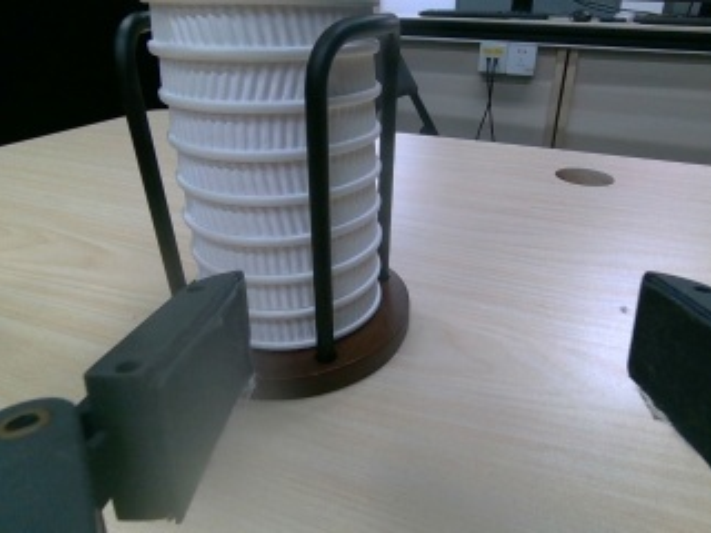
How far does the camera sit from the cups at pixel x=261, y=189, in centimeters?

16.1 cm

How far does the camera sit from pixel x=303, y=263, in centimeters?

17.5 cm

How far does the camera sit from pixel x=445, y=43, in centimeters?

151.3 cm

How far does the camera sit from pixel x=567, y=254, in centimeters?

28.3 cm

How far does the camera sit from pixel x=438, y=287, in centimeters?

25.3 cm

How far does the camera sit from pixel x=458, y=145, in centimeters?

49.4 cm

